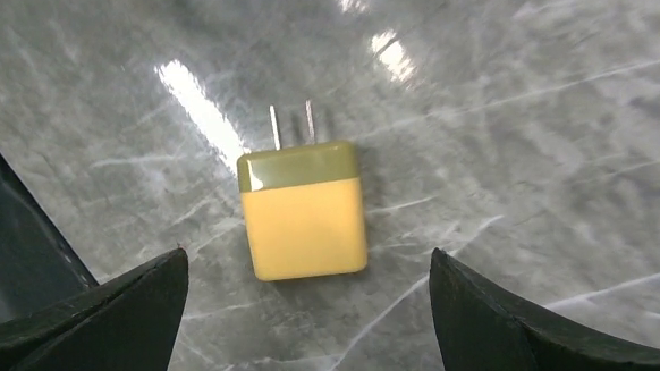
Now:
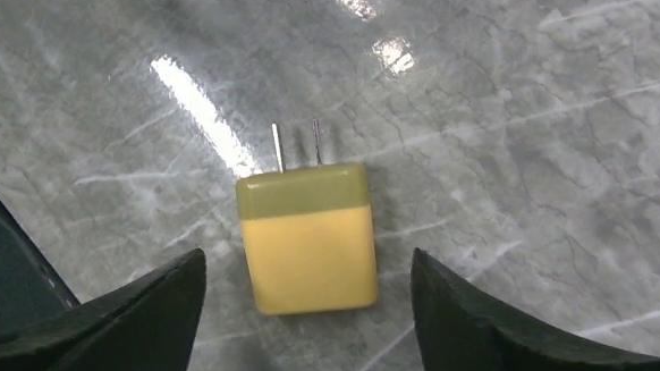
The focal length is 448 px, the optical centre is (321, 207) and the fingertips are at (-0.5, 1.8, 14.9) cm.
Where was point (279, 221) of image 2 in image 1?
[277, 193]
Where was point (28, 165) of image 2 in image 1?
[48, 150]
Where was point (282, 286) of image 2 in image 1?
[279, 254]
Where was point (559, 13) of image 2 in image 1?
[532, 4]
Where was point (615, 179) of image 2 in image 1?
[588, 157]
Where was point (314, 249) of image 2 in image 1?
[308, 219]
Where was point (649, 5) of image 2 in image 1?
out of view
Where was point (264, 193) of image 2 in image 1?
[263, 167]
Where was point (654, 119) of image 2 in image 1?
[623, 100]
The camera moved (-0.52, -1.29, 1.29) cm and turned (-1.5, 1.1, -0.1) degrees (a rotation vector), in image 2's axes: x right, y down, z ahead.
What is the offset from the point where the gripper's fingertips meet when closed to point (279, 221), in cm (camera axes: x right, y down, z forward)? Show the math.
In image 1: (277, 193)
Lens distortion: small
Corrected for the turn = (277, 193) rotated by (1.5, -1.1, 0.1) degrees = (268, 181)
Parallax in y = 181 - 221 = -40 px
Pixels from centre = 181 - 207 = -26 px
Depth = (focal length * move down - pixels from centre * move ahead) / parallax = (448 * (-1.29) - (-26) * 1.29) / (-40) = (-577.92 - (-33.54)) / (-40) = -544.38 / (-40) = 13.6 cm
Right of the camera = (x - centre x) * depth / focal length = (279 - 321) * 13.6 / 448 = -1.3 cm
Down from the camera = (y - centre y) * depth / focal length = (221 - 207) * 13.6 / 448 = 0.4 cm
From the fingertips = (right, down, depth) - fingertips = (-1.3, 0.4, 13.6) - (-0.5, 1.8, 14.9) = (-0.8, -1.4, -1.3) cm
Would closing now pinch that exact spot? no
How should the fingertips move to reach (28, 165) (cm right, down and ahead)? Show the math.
In image 1: (48, 150)
Lens distortion: small
Corrected for the turn = (48, 150) rotated by (1.5, -1.1, 0.1) degrees = (35, 137)
Parallax in y = 137 - 165 = -28 px
Pixels from centre = 137 - 207 = -70 px
Depth = (focal length * move down - pixels from centre * move ahead) / parallax = (448 * (-1.29) - (-70) * 1.29) / (-28) = (-577.92 - (-90.3)) / (-28) = -487.62 / (-28) = 17.4 cm
Right of the camera = (x - centre x) * depth / focal length = (28 - 321) * 17.4 / 448 = -11.4 cm
Down from the camera = (y - centre y) * depth / focal length = (165 - 207) * 17.4 / 448 = -1.6 cm
From the fingertips = (right, down, depth) - fingertips = (-11.4, -1.6, 17.4) - (-0.5, 1.8, 14.9) = (-10.9, -3.4, 2.5) cm
Would closing now pinch that exact spot? no
